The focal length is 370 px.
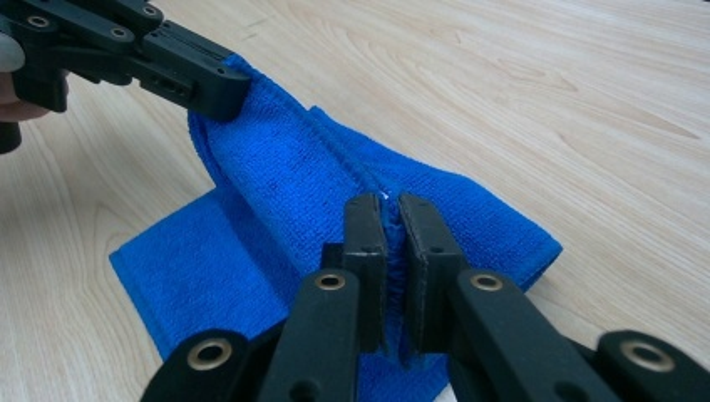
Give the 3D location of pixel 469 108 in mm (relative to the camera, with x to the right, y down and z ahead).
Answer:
(77, -62, 244)

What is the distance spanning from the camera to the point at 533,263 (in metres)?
0.130

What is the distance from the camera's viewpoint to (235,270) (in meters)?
0.167

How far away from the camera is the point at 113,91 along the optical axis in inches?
11.59

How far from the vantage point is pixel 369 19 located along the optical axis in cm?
33.8

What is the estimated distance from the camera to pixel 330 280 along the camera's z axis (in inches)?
2.76

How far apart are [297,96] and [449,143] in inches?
4.62

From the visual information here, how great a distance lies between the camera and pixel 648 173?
0.646 feet

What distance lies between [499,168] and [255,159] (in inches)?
5.42

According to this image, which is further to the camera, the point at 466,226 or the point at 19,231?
the point at 19,231

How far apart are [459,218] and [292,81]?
0.619 feet

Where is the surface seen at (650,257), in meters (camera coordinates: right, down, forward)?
(0.136, 0.026, 0.166)

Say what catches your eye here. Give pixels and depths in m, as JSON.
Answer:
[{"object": "cloth", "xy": [285, 193], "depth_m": 0.126}]

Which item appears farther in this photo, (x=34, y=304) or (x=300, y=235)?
(x=34, y=304)

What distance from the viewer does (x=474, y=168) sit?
0.209m

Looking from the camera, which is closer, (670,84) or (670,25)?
(670,84)

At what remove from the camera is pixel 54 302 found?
175 millimetres

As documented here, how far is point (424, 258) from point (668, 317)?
5.58 inches
